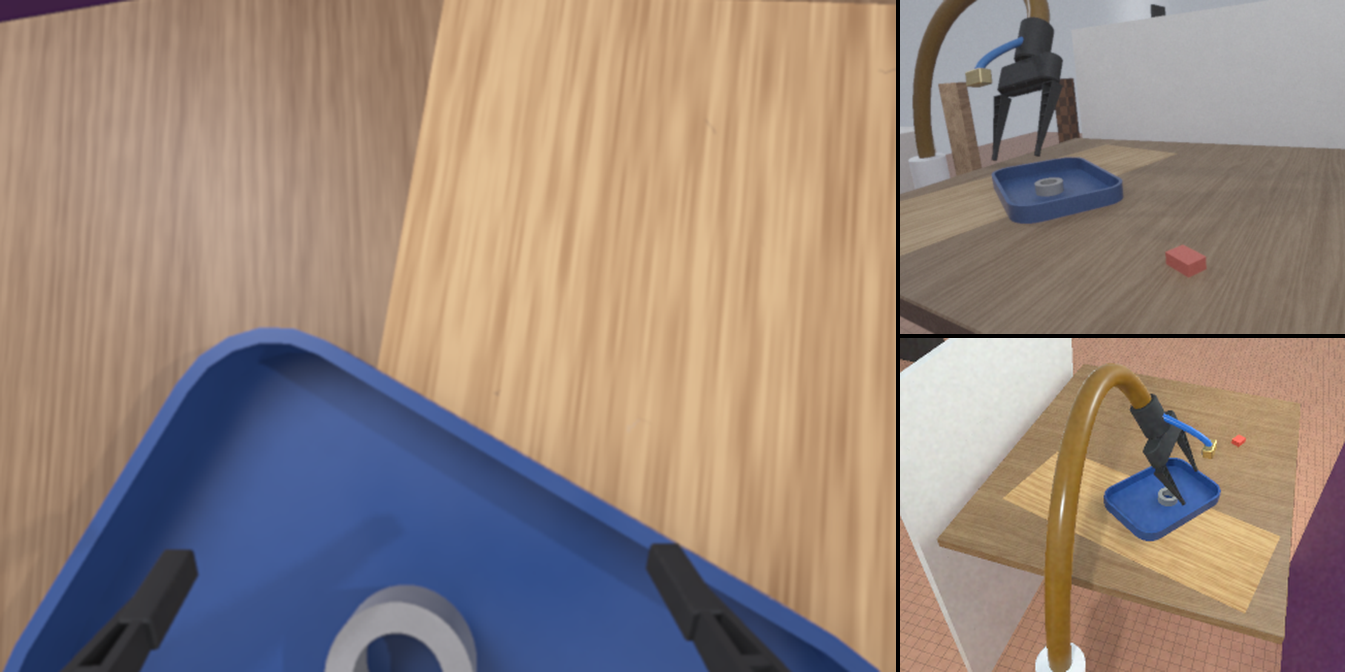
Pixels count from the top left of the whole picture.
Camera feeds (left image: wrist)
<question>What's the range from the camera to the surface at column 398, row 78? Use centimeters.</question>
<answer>About 23 centimeters from the camera.</answer>
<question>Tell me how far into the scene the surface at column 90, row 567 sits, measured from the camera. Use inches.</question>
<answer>Close to 7 inches.</answer>
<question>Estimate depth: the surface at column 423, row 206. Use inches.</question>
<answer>The depth is 9 inches.</answer>
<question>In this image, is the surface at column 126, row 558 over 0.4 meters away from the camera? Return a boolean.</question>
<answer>false</answer>
